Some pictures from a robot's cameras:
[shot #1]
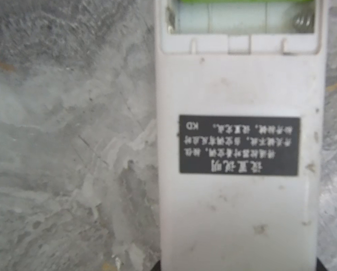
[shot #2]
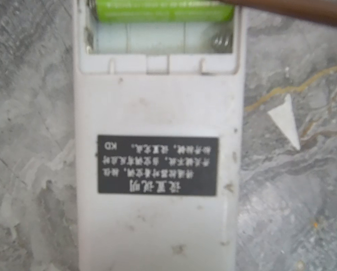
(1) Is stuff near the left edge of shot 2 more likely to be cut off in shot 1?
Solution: No.
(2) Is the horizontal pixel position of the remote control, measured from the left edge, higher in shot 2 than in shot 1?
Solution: No.
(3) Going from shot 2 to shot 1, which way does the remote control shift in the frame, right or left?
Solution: Right.
